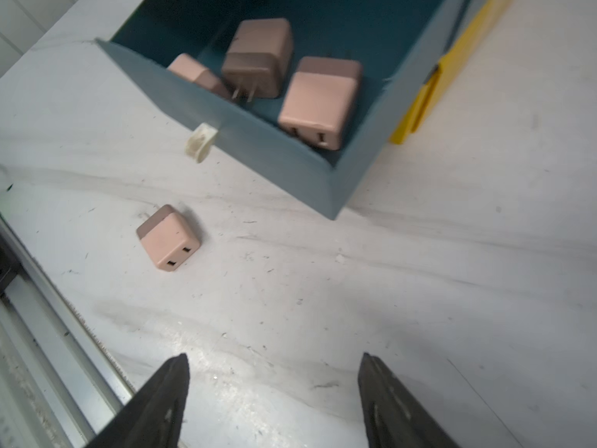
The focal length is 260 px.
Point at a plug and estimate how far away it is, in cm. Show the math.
Position in the image: (261, 49)
Opposite edges: (227, 50), (287, 67)
Size in pixels = sqrt((287 - 227)**2 + (67 - 50)**2) = 62 px
Physical size ~ 4.3 cm
Distance from the camera = focal length * physical size / size in pixels = 260 * 4.3 / 62 = 18.0 cm
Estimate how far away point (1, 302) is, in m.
0.281
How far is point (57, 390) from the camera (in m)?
0.234
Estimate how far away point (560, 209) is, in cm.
19.4
